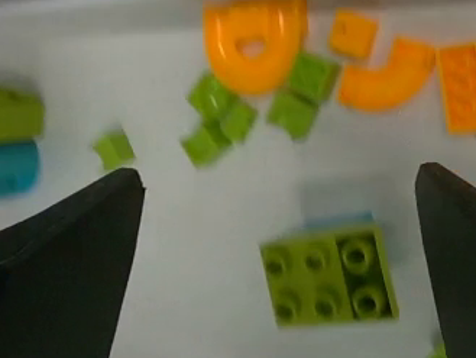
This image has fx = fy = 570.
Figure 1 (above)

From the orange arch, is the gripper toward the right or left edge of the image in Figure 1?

Left

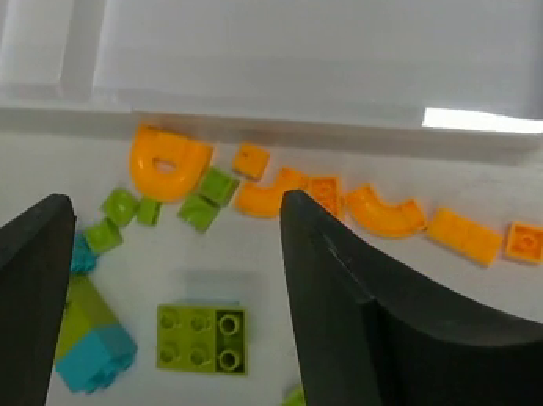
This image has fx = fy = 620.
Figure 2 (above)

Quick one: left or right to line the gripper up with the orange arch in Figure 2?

Left

